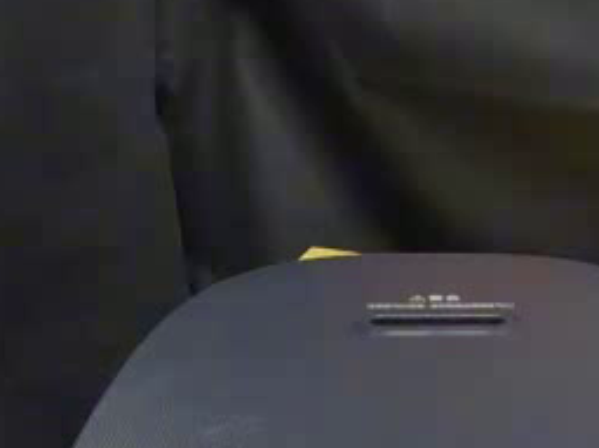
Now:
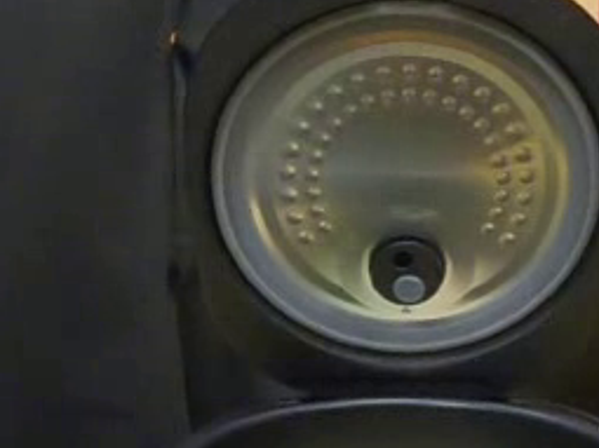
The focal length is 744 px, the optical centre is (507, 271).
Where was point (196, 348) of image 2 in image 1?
[190, 173]
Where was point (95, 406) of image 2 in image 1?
[83, 258]
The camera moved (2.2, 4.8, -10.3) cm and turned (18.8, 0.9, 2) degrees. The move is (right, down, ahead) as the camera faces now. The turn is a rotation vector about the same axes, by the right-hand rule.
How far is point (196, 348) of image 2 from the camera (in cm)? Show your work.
In image 1: (190, 173)
Lens distortion: too large to triangulate
Depth ≈ 86.5 cm
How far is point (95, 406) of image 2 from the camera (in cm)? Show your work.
In image 1: (83, 258)
Lens distortion: too large to triangulate
Depth ≈ 78.3 cm
